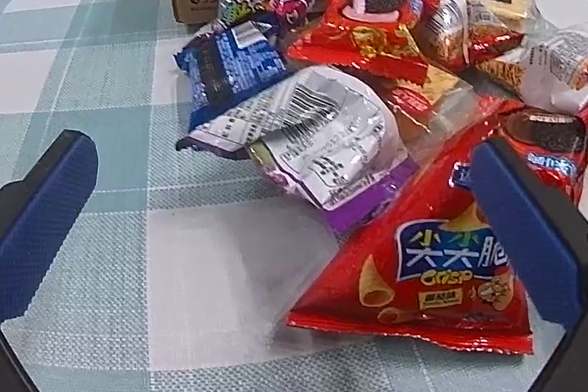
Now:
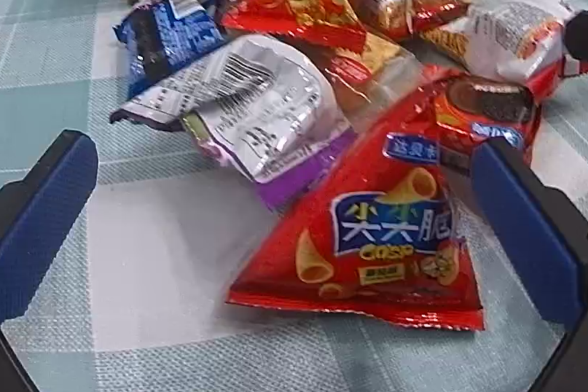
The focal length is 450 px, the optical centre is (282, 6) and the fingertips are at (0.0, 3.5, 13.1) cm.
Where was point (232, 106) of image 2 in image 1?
[297, 136]
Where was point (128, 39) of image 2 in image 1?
[190, 67]
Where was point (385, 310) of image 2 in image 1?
[441, 334]
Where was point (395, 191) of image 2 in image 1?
[459, 219]
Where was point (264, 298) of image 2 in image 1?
[323, 321]
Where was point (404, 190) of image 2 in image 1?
[468, 218]
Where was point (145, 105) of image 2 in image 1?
[212, 133]
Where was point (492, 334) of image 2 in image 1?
[539, 358]
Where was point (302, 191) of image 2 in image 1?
[366, 219]
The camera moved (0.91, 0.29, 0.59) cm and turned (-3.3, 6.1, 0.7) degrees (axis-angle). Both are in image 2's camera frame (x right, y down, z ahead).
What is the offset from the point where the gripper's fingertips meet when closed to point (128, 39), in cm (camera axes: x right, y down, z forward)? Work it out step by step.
Match in image 1: (190, 67)
Lens distortion: too large to triangulate
Estimated depth: about 28.5 cm
Right of the camera: about -10.2 cm
Down from the camera: about 2.2 cm
Offset = (right, down, depth) - fingertips = (-10.2, 2.2, 28.5) - (0.0, 3.5, 13.1) = (-10.2, -1.3, 15.4) cm
Would the fingertips close on that exact spot? no
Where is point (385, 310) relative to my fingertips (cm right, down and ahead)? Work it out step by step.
Match in image 1: (441, 334)
Lens distortion: too large to triangulate
Estimated depth: about 14.3 cm
Right of the camera: about 4.0 cm
Down from the camera: about 11.9 cm
Offset = (right, down, depth) - fingertips = (4.0, 11.9, 14.3) - (0.0, 3.5, 13.1) = (4.0, 8.4, 1.2) cm
Would the fingertips close on that exact spot? no
